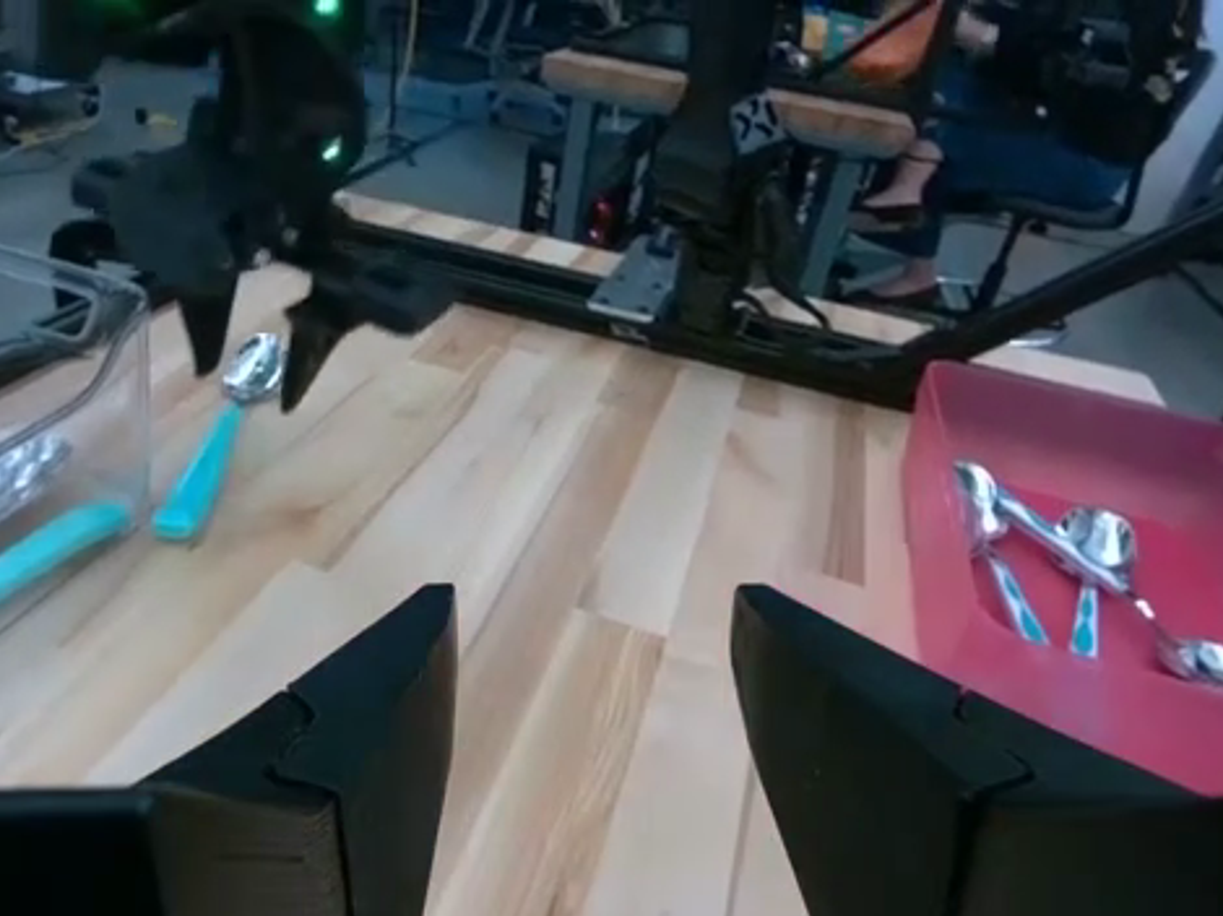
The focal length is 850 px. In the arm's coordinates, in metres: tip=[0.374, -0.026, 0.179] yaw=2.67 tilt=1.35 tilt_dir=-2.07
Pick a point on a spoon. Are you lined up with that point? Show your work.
Spoon: at (253, 378)
Spot straight below the gripper: below the picture
Offset right in the picture ≈ -0.148 m
Offset up in the picture ≈ 0.374 m
Picture right, in the arm's axes = (cos(yaw), sin(yaw)) = (cos(2.67), sin(2.67)) = (-0.891, 0.454)
Picture up, in the arm's axes = (-sin(yaw), cos(yaw)) = (-0.454, -0.891)
Move = offset right · picture right + offset up · picture up = -0.148 · (-0.891, 0.454) + 0.374 · (-0.454, -0.891) = (-0.038, -0.400) m
Target = tip + move = (0.374, -0.026) + (-0.038, -0.400) = (0.336, -0.426) m
Distance to move = √((-0.038)² + (-0.400)²) = 0.402 m
Lined up (within 0.02 m)? 0.402 ≥ 0.02, so no
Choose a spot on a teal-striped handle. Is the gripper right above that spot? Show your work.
Teal-striped handle: at (89, 521)
Spot straight below the gripper: below the picture
Offset right in the picture ≈ -0.181 m
Offset up in the picture ≈ 0.223 m
Picture right, in the arm's axes = (cos(yaw), sin(yaw)) = (cos(2.67), sin(2.67)) = (-0.891, 0.454)
Picture up, in the arm's axes = (-sin(yaw), cos(yaw)) = (-0.454, -0.891)
Move = offset right · picture right + offset up · picture up = -0.181 · (-0.891, 0.454) + 0.223 · (-0.454, -0.891) = (0.060, -0.281) m
Target = tip + move = (0.374, -0.026) + (0.060, -0.281) = (0.434, -0.307) m
Distance to move = √(0.060² + (-0.281)²) = 0.287 m
Lined up (within 0.02 m)? 0.287 ≥ 0.02, so no
